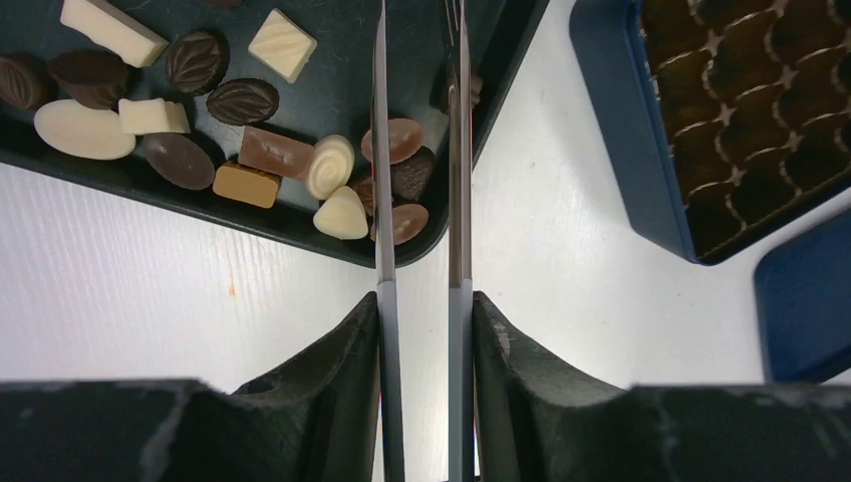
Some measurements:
[request] In the camera image, with column numbers increasing leftward, does the lid have a larger or smaller column number than the gripper?
[reply] Smaller
[request] Which image direction, left or right, takes a centred tool away from the lid?
[reply] Left
